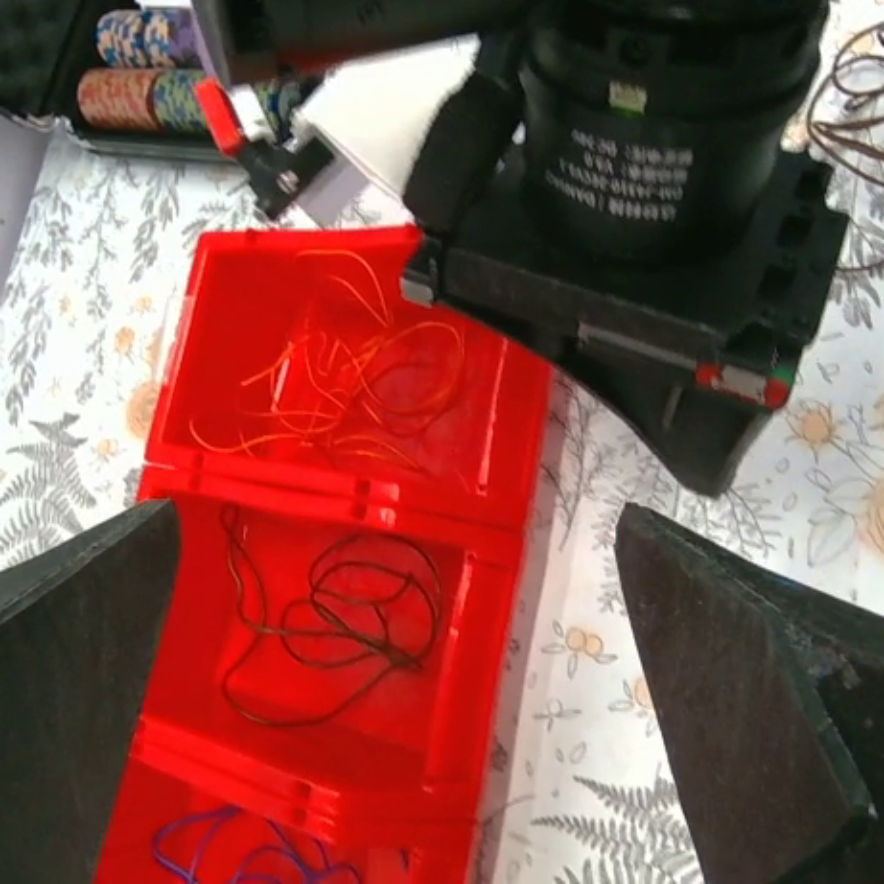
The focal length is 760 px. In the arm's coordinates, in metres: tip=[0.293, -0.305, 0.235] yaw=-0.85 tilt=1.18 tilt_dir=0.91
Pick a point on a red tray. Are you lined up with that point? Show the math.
Red tray: at (302, 342)
Where the gripper would land, going straight down: (601, 585)
Offset right in the picture ≈ -0.159 m
Offset up in the picture ≈ 0.139 m
Picture right, in the arm's axes = (cos(yaw), sin(yaw)) = (cos(-0.85), sin(-0.85)) = (0.660, -0.751)
Picture up, in the arm's axes = (-sin(yaw), cos(yaw)) = (0.751, 0.660)
Move = offset right × picture right + offset up × picture up = -0.159 × (0.660, -0.751) + 0.139 × (0.751, 0.660) = (-0.001, 0.211) m
Goal = tip + move = (0.293, -0.305) + (-0.001, 0.211) = (0.292, -0.094) m
Length of the move = √((-0.001)² + 0.211²) = 0.211 m
Lined up (within 0.02 m)? 0.211 ≥ 0.02, so no
